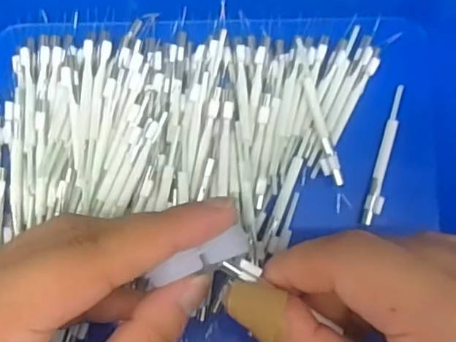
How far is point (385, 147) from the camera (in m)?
0.27
